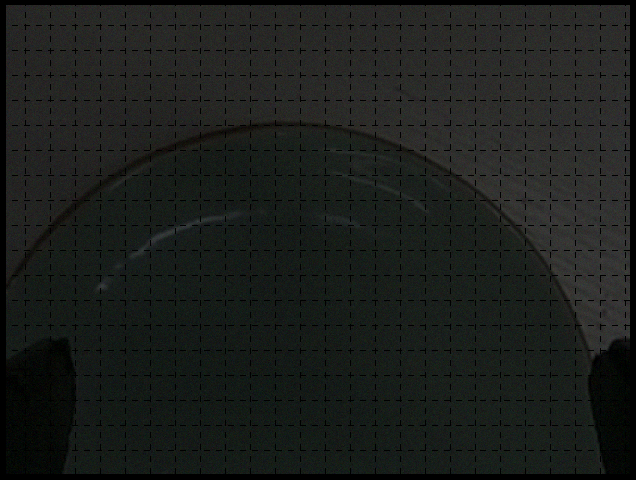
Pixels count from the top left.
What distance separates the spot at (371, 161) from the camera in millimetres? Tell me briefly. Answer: Somewhere near 280 millimetres.
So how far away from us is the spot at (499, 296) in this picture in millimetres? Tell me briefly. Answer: I'd say 291 millimetres.
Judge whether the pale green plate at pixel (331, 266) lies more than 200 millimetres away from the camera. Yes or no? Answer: yes
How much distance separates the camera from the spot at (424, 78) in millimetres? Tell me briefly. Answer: The spot at (424, 78) sits about 295 millimetres away.
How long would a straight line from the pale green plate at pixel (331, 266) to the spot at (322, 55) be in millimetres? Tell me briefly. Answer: roughly 69 millimetres
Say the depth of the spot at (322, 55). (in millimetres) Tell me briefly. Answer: 297 millimetres, roughly.
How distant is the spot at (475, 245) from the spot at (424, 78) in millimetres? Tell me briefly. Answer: I'd say 57 millimetres.
